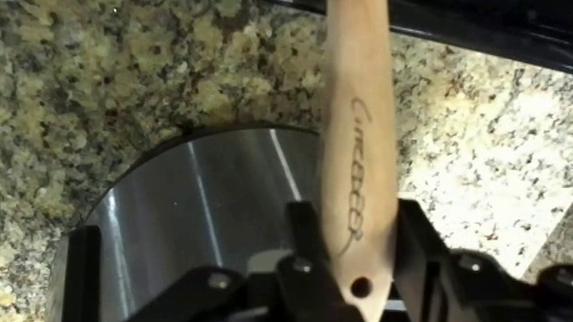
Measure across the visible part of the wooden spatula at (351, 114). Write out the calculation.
Real span ≈ 1.9 cm
Edge pixels: (325, 114), (393, 114)
Apparent span = 393 − 325 = 68 px
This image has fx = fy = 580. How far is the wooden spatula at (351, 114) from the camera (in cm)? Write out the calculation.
Distance = focal length × real span ÷ apparent span = 580 × 1.9 ÷ 68 = 16.2 cm
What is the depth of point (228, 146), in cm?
33.6
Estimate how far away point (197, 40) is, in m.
0.356
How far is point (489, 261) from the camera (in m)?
0.129
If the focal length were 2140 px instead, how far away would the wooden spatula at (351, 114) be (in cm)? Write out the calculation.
Distance = focal length × real span ÷ apparent span = 2140 × 1.9 ÷ 68 = 59.8 cm
